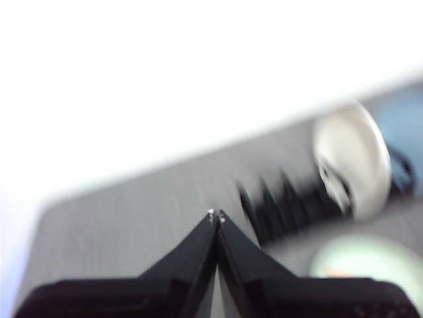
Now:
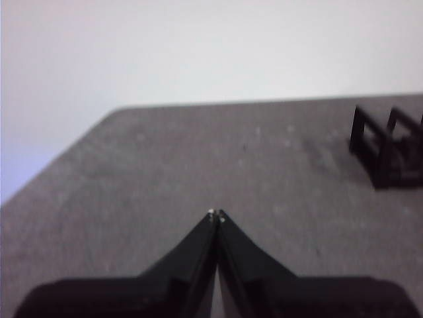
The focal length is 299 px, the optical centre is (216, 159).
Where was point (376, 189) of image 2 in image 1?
hidden
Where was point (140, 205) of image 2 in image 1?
out of view
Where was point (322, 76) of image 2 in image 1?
[213, 129]
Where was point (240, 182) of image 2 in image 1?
hidden
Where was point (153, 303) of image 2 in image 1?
on the gripper
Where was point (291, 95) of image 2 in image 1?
[195, 148]
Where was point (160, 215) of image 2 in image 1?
out of view
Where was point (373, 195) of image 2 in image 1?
hidden
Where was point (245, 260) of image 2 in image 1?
on the gripper
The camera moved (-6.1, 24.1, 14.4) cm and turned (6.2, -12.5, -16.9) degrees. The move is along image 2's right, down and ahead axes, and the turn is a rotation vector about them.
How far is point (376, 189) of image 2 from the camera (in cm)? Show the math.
In image 1: hidden, so can't triangulate
Depth ≈ 40.2 cm
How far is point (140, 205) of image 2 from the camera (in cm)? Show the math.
In image 1: out of view, so can't triangulate
Depth ≈ 40.4 cm
